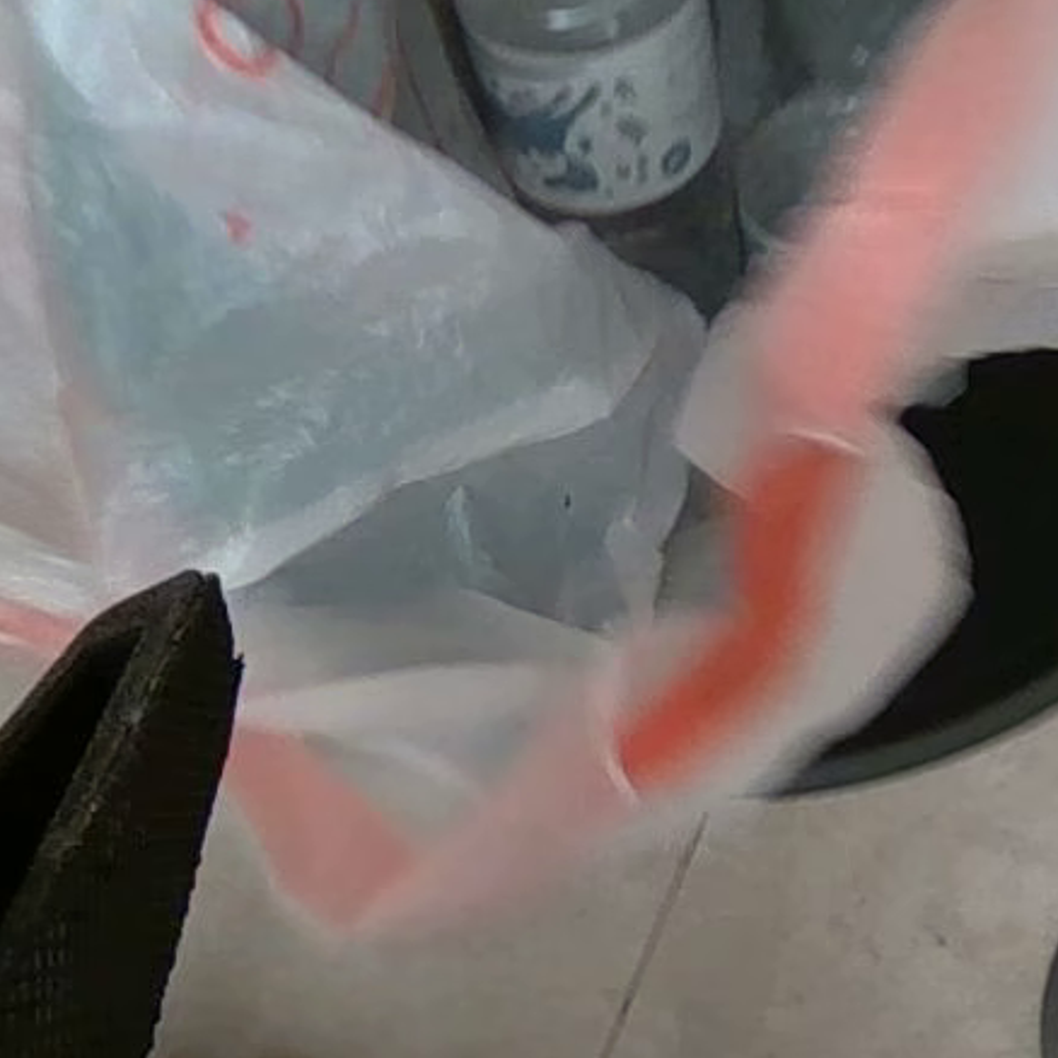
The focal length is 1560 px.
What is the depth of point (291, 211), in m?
0.291
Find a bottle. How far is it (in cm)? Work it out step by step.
Location: (600, 100)
Opposite edges: (470, 70), (713, 46)
Apparent span = √((713 − 470)² + (70 − 46)²) = 244 px
True span ≈ 6.3 cm
Distance from the camera = focal length × true span / apparent span = 1560 × 6.3 / 244 = 40.3 cm
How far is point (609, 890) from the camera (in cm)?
62.5
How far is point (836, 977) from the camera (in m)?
0.642
